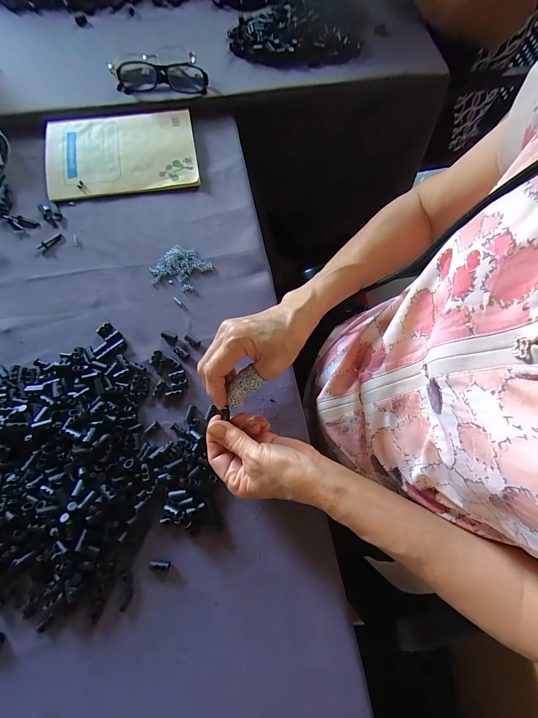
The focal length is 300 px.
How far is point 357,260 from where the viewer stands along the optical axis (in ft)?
1.014

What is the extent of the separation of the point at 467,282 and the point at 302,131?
451 millimetres

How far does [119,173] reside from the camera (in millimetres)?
422

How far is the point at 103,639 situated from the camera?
27.0 centimetres

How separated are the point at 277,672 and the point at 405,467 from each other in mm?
221

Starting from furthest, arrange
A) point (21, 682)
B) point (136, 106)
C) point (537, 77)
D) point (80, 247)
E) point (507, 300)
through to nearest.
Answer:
point (136, 106) > point (80, 247) > point (21, 682) > point (537, 77) > point (507, 300)

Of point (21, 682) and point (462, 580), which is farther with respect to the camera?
point (21, 682)

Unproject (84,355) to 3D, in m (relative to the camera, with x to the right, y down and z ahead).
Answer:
(-0.213, -0.004, 0.343)

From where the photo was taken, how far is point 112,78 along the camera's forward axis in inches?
18.21

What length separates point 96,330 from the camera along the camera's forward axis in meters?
0.353

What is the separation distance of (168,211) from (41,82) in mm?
361

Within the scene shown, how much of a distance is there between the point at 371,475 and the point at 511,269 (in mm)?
232

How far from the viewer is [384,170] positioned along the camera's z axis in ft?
2.087

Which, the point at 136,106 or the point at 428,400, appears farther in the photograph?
the point at 136,106

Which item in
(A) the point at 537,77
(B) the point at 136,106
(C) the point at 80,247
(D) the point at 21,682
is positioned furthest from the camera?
(B) the point at 136,106

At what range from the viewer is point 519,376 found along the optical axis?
0.545 feet

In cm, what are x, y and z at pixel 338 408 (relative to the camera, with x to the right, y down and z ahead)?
(7.9, 5.7, 34.0)

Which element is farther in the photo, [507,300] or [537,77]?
[537,77]

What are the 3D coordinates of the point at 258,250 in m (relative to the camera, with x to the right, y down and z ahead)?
(-0.014, -0.144, 0.395)

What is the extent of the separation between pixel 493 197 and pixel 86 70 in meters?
0.639

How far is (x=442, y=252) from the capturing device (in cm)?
22.4

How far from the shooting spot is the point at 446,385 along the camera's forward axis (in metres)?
0.204

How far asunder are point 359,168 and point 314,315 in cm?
48.8
